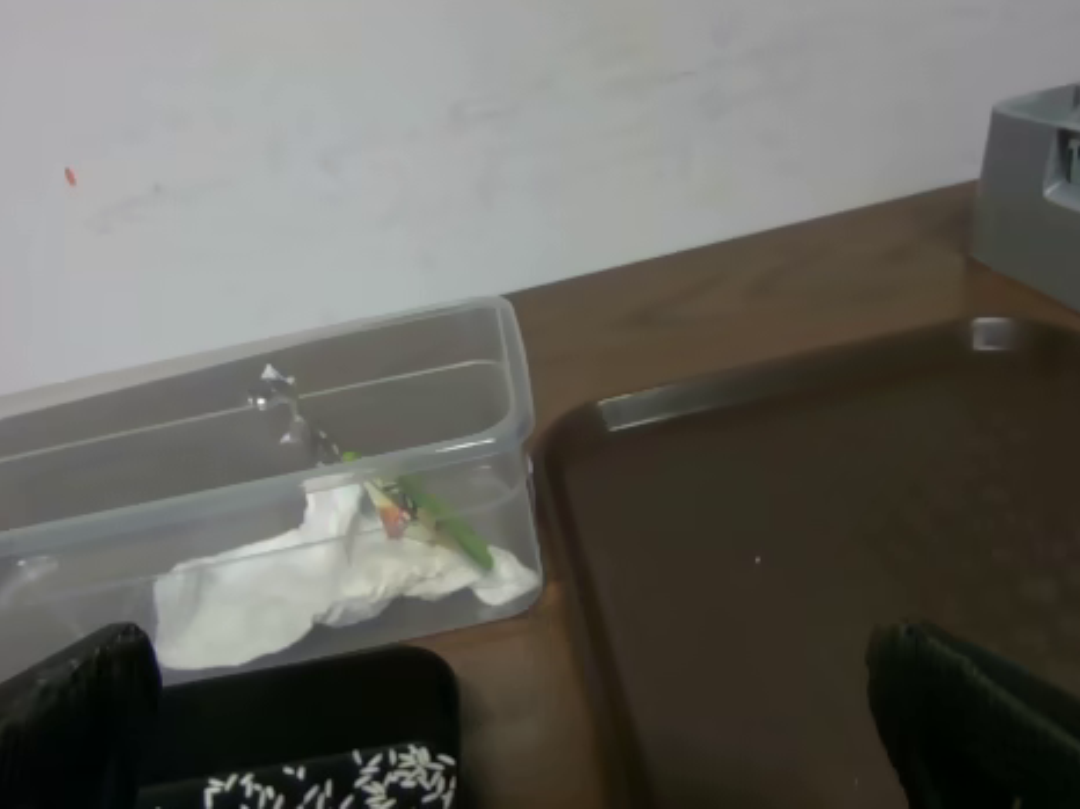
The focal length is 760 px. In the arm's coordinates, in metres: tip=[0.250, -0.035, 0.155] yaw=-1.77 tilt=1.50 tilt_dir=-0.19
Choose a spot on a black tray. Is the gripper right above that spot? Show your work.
Black tray: at (960, 474)
Spot straight below the gripper: below the image
Error right in the image ~ 0.184 m
Error up in the image ~ 0.216 m
Image right, in the arm's axes = (cos(yaw), sin(yaw)) = (cos(-1.77), sin(-1.77)) = (-0.198, -0.980)
Image up, in the arm's axes = (-sin(yaw), cos(yaw)) = (0.980, -0.198)
Move = error right * image right + error up * image up = 0.184 * (-0.198, -0.980) + 0.216 * (0.980, -0.198) = (0.175, -0.223) m
Target = tip + move = (0.250, -0.035) + (0.175, -0.223) = (0.425, -0.258) m
Distance to move = sqrt(0.175**2 + (-0.223)**2) = 0.283 m
Lined up (within 0.02 m)? 0.283 >= 0.02, so no
